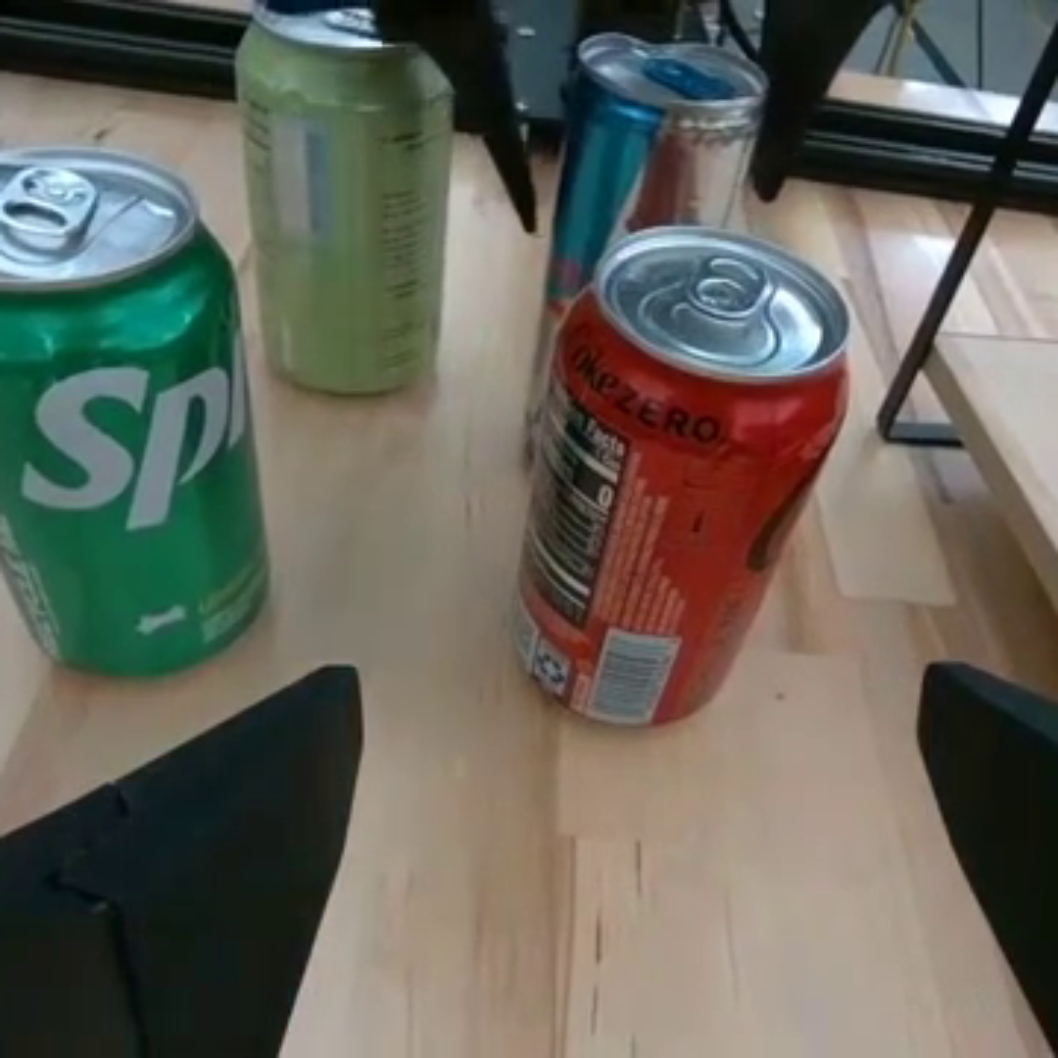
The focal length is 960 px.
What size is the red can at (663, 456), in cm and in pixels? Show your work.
Actual size: about 12.6 cm
Edges: (555, 698), (760, 243)
Apparent size = sqrt((760 - 555)^2 + (698 - 243)^2) = 499 px
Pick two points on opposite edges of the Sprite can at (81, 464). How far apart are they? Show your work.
Actual size: about 12.5 cm
Edges: (44, 149), (106, 672)
Apparent size = sqrt((106 - 44)^2 + (672 - 149)^2) = 527 px
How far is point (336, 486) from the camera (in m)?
0.316
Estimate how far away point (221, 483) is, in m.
0.221
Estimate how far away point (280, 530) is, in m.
0.299
